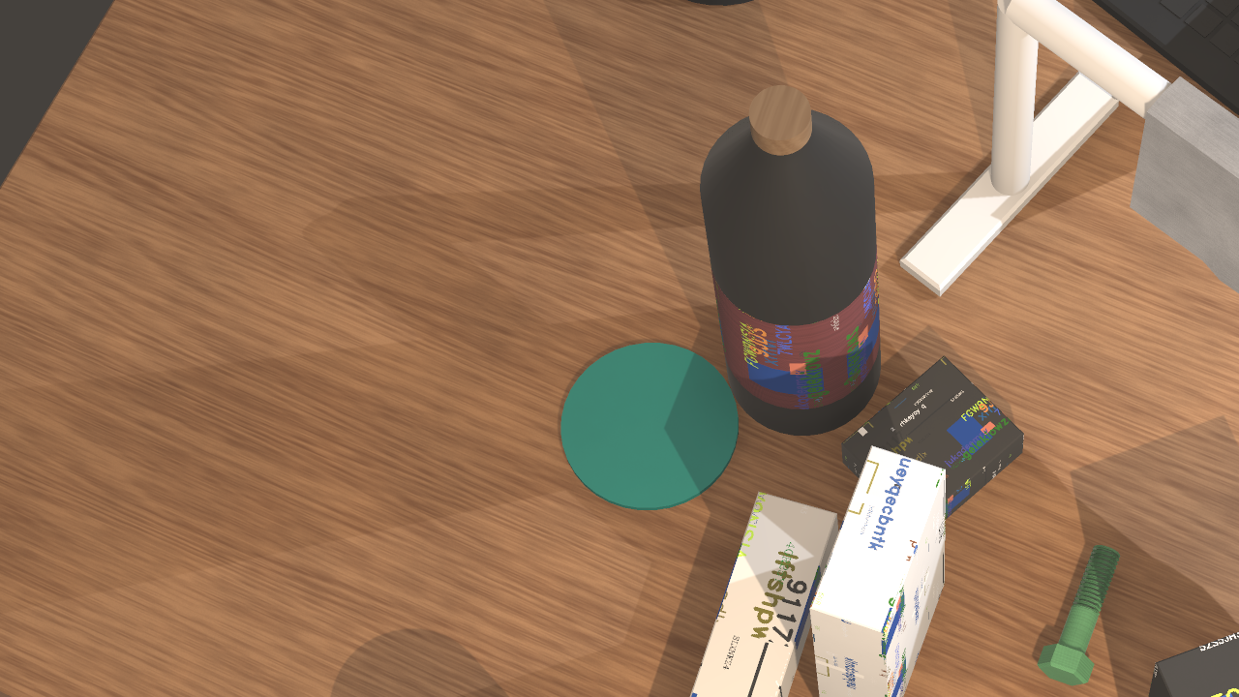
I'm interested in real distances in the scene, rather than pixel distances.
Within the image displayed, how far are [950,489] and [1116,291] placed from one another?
16.6cm

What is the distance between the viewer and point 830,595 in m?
1.587

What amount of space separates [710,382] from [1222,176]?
1.142 feet

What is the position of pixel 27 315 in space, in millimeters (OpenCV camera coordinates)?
(-348, -20, 1885)

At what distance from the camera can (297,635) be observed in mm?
1791

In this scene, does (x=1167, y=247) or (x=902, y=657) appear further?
(x=1167, y=247)

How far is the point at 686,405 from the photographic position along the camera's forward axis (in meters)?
1.821

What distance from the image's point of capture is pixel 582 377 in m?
1.834

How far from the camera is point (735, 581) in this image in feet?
5.700

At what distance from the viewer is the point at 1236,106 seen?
6.093 feet

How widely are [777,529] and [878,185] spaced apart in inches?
9.36

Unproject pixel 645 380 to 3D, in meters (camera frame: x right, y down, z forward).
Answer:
(0.015, 0.019, 1.829)

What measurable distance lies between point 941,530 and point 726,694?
0.485 ft

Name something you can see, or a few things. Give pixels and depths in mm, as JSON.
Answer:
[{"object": "box", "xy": [942, 432], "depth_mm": 1772}, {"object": "coaster", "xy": [649, 426], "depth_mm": 1818}]

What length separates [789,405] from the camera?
5.809 feet

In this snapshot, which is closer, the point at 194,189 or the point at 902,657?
the point at 902,657

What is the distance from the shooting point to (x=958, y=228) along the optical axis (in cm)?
184.0

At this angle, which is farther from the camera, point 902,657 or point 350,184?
point 350,184
